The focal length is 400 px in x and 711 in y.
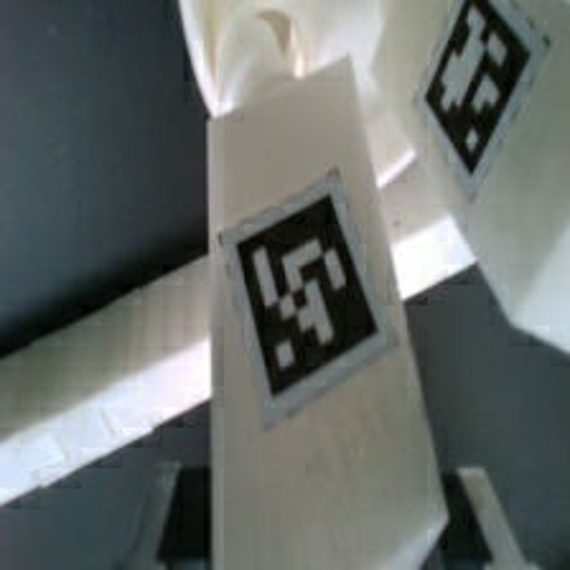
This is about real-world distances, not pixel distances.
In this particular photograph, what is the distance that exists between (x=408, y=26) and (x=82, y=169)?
0.12 metres

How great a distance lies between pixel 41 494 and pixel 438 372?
0.23m

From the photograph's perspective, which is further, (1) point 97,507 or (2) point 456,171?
(1) point 97,507

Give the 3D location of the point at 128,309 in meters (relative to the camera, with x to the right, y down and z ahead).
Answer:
(-0.071, 0.007, 0.178)

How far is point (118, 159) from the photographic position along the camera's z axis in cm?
15.8

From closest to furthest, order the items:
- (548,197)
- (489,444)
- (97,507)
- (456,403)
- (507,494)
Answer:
(548,197), (97,507), (456,403), (489,444), (507,494)

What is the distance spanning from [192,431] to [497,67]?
18.4cm

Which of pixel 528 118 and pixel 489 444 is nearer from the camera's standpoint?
pixel 528 118

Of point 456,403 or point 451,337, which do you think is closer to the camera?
point 451,337

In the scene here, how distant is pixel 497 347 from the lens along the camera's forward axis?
10.00 inches

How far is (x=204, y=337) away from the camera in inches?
6.36

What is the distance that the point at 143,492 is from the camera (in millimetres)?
240

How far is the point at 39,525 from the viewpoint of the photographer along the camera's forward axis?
0.764ft

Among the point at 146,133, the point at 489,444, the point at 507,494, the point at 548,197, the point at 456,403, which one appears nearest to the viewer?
the point at 548,197

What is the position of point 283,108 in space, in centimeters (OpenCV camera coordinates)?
(-0.1, -2.1, 8.8)

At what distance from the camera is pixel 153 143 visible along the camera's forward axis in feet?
0.52

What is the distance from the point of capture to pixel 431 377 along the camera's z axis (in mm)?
252

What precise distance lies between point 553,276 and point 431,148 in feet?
0.12

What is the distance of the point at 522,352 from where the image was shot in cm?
26.2

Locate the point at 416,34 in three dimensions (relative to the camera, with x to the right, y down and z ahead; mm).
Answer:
(37, -40, 117)

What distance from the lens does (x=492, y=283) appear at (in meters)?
0.10

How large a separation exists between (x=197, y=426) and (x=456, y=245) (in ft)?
0.48
